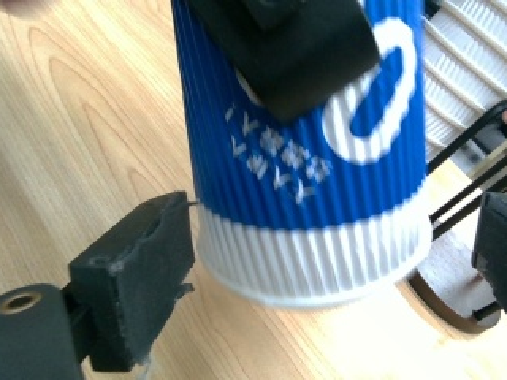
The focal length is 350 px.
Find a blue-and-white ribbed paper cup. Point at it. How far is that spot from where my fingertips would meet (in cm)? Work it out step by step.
Where the fingertips would meet: at (332, 209), depth ≈ 11.2 cm
Blue-and-white ribbed paper cup: at (316, 233), depth ≈ 7.2 cm
Ahead = object depth − fingertip depth = 7.2 − 11.2 = -4.0 cm
Right of the fingertips ≈ -0.6 cm
Down from the fingertips ≈ 0.3 cm
Straight-line distance = √(ahead² + right² + down²) = √((-4.0)² + (-0.6)² + 0.3²) = 4.1 cm
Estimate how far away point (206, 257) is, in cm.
9.8
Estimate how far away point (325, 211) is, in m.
0.07
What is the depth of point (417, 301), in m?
0.24
